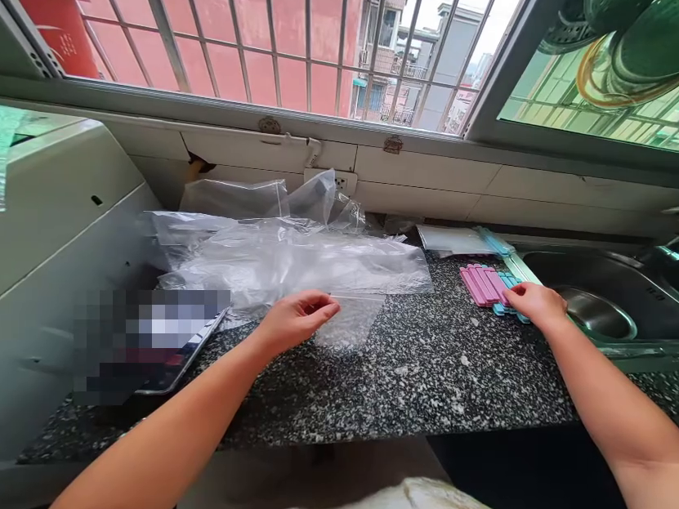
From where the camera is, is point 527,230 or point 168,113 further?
point 527,230

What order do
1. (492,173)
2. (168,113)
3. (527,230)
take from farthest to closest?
(527,230)
(492,173)
(168,113)

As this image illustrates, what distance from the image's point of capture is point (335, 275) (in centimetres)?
47.7

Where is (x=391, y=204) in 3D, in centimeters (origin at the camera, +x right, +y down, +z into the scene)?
(14.2, -17.7, 68.4)

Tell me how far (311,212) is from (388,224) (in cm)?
19.0

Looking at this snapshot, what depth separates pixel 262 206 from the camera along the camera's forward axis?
585mm

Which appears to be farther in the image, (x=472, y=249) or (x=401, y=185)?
(x=401, y=185)

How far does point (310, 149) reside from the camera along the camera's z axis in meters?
0.56

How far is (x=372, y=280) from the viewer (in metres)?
0.47

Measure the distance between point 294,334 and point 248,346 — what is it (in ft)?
0.15

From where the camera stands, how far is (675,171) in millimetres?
571

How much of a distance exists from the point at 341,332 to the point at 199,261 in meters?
0.29

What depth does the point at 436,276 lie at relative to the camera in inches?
19.50

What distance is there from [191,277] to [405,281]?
13.85 inches

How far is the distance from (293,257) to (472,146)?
514 millimetres

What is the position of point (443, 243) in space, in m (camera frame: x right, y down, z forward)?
(0.235, -0.035, 0.559)

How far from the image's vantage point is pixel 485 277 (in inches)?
18.64

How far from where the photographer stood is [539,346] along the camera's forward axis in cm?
36.7

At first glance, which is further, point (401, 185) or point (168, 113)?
point (401, 185)

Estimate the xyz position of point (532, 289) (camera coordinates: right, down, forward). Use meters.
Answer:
(0.316, 0.074, 0.378)

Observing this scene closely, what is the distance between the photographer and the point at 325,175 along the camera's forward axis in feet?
1.61

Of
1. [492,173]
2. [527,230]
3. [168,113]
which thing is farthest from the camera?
[527,230]

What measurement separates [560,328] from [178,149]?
2.632ft
